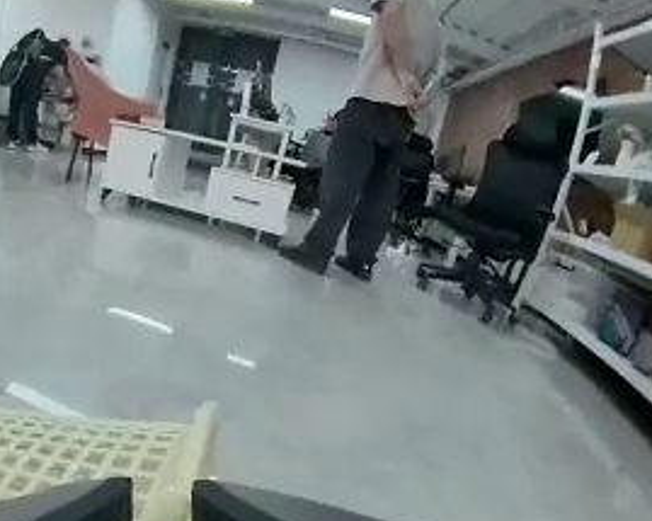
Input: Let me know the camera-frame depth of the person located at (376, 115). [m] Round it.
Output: 1.56 m.
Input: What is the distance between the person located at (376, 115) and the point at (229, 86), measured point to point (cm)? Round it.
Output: 452 cm.
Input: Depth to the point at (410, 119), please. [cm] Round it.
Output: 164 cm.
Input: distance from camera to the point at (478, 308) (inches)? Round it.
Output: 93 in.
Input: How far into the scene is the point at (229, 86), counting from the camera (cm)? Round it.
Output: 527 cm.
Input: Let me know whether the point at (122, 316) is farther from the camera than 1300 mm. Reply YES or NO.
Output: NO.
